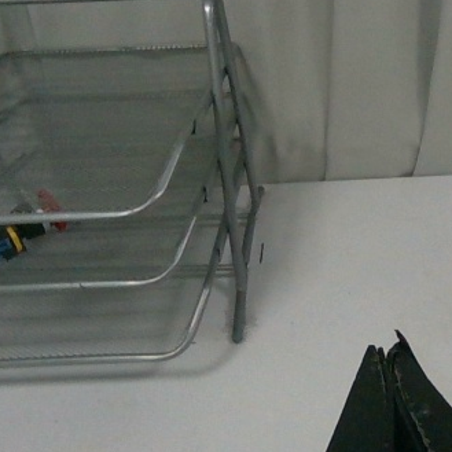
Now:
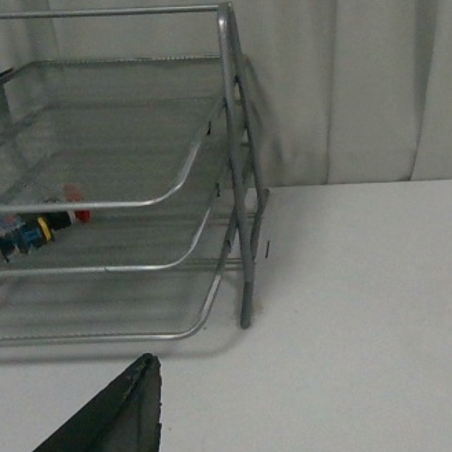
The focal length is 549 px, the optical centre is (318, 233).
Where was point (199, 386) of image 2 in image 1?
[187, 410]
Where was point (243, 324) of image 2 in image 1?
[235, 339]
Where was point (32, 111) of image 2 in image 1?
[7, 106]
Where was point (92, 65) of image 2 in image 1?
[71, 56]
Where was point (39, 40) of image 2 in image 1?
[14, 29]
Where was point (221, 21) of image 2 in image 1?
[207, 7]
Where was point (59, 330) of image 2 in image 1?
[36, 346]
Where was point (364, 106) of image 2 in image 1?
[364, 98]
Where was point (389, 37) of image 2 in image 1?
[391, 24]
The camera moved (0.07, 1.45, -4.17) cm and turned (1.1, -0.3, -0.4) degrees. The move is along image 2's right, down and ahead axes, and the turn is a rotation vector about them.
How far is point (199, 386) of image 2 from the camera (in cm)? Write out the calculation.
Same point in image 1: (187, 410)
Lens distortion: small
With the camera's turn undone = (187, 410) rotated by (-1.1, 0.3, 0.4) degrees = (188, 421)
Disparity in y = 421 − 386 = 35 px
Pixels from centre = 421 − 233 = 188 px
Depth = (focal length × move down − pixels from centre × move ahead) ÷ disparity = (549 × 1.45 − 188 × (-4.17)) ÷ 35 = (796.05 − (-783.96)) ÷ 35 = 1580.01 ÷ 35 = 45.1 cm
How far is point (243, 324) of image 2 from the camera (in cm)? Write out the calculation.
Same point in image 1: (235, 339)
Lens distortion: small
With the camera's turn undone = (235, 339) rotated by (-1.1, 0.3, 0.4) degrees = (237, 349)
Disparity in y = 349 − 324 = 25 px
Pixels from centre = 349 − 233 = 116 px
Depth = (focal length × move down − pixels from centre × move ahead) ÷ disparity = (549 × 1.45 − 116 × (-4.17)) ÷ 25 = (796.05 − (-483.72)) ÷ 25 = 1279.77 ÷ 25 = 51.2 cm
